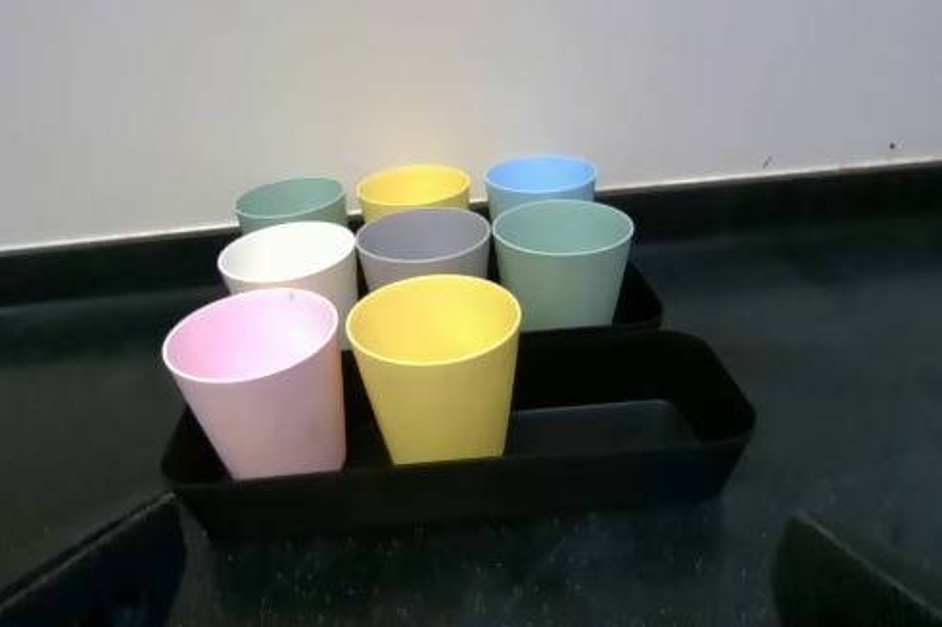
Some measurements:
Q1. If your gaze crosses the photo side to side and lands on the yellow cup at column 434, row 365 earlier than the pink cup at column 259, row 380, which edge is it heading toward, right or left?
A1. left

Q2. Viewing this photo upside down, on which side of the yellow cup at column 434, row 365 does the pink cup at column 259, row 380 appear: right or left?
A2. right

